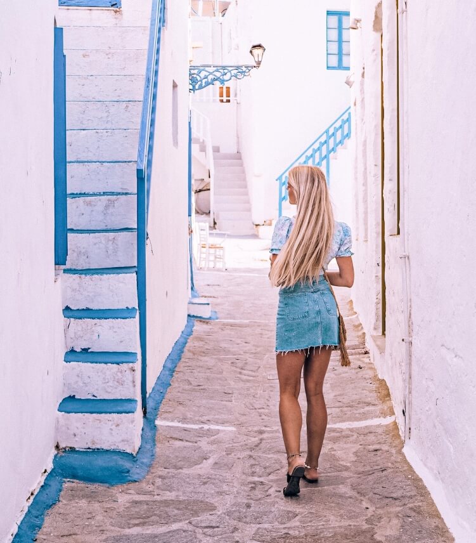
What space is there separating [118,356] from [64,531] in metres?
1.36

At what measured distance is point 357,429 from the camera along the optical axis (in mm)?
5078

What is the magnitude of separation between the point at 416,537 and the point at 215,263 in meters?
11.7

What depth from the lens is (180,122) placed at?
8.58 metres

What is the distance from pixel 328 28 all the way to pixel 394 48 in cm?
1752

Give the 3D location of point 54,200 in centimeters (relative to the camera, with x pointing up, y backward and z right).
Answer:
(40, -419, -103)

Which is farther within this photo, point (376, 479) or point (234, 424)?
point (234, 424)

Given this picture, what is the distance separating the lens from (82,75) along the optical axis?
22.9ft

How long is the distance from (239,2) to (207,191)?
604 cm

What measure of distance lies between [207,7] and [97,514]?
30095 millimetres

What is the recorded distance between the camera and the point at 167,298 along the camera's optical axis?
7016 millimetres

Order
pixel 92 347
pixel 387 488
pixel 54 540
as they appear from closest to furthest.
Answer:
pixel 54 540 → pixel 387 488 → pixel 92 347

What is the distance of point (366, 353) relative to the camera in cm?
734

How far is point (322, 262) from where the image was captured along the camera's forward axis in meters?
3.92

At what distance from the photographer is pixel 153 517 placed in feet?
12.1

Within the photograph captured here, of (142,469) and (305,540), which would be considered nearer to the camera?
(305,540)

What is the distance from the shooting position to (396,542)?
10.9 ft

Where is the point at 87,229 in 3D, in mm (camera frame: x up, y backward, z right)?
(304, -5477, -1104)

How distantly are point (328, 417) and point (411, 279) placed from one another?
4.85 ft

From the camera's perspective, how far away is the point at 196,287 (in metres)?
12.4

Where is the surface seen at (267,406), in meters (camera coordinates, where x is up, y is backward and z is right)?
(-1.04, -5.78, 0.23)

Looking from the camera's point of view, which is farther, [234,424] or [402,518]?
[234,424]

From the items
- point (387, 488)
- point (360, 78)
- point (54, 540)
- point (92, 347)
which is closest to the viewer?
point (54, 540)
